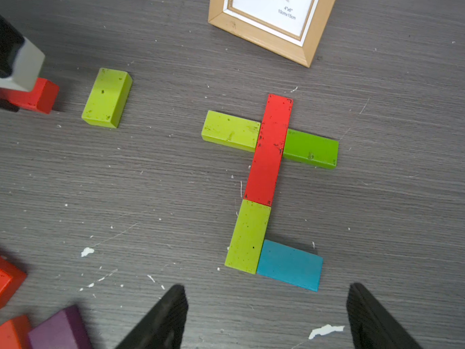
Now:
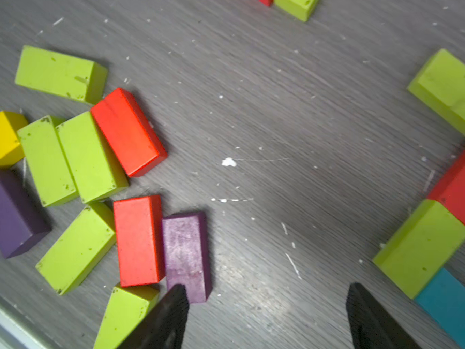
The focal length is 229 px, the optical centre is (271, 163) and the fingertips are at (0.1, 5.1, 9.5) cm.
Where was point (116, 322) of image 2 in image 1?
out of view
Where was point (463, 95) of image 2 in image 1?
[231, 130]
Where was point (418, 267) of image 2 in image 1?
[249, 248]
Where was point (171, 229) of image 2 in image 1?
[39, 338]
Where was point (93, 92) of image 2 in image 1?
out of view
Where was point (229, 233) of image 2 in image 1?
[104, 309]
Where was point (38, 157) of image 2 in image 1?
out of view
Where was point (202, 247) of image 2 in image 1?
[76, 335]
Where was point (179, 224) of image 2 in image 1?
[46, 329]
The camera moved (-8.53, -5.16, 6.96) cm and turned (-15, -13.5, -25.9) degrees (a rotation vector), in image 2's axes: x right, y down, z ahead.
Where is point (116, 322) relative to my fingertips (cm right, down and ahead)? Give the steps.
Match in image 1: out of view, so can't triangulate
Depth ≈ 16.6 cm
Right of the camera ≈ -11.2 cm
Down from the camera ≈ 10.7 cm
Offset = (right, down, depth) − fingertips = (-11.2, 10.7, 16.6) − (0.1, 5.1, 9.5) = (-11.3, 5.6, 7.1) cm
Between the fingers? no
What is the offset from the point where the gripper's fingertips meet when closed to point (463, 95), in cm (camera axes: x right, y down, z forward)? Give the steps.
Match in image 1: (231, 130)
Lens distortion: small
Without the rotation = (231, 130) rotated by (15, 13.5, 25.9) degrees = (317, 64)
Disparity in x = 317 − 463 = -146 px
Pixels from centre = 317 − 271 = 46 px
Depth = (focal length × move right − pixels from centre × move ahead) / disparity = (229 × (-8.53) − 46 × 6.96) / (-146) = (-1953.37 − 320.16) / (-146) = -2273.53 / (-146) = 15.6 cm
Right of the camera ≈ 13.2 cm
Down from the camera ≈ -4.3 cm
Offset = (right, down, depth) − fingertips = (13.2, -4.3, 15.6) − (0.1, 5.1, 9.5) = (13.1, -9.4, 6.1) cm
Between the fingers? no
